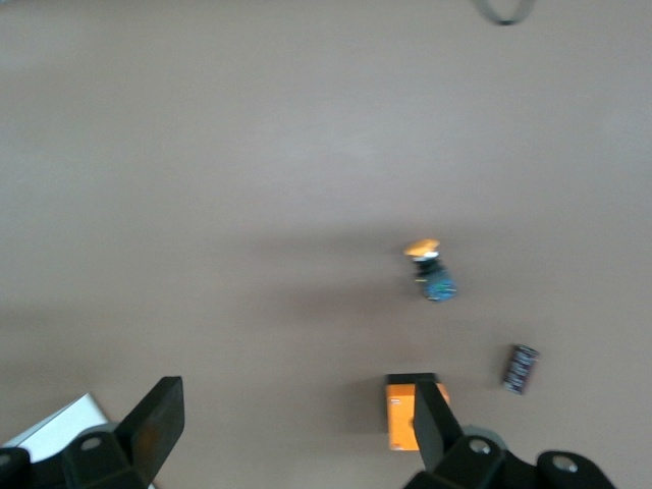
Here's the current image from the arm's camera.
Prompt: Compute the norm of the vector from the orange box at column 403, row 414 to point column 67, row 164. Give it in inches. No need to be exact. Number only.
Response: 22

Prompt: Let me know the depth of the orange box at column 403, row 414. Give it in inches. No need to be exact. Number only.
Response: 20

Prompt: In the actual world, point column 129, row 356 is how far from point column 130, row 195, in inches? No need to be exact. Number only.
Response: 9

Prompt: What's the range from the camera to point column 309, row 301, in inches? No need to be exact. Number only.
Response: 22

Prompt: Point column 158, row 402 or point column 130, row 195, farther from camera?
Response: point column 130, row 195

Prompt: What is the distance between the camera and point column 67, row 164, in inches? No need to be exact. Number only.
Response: 21

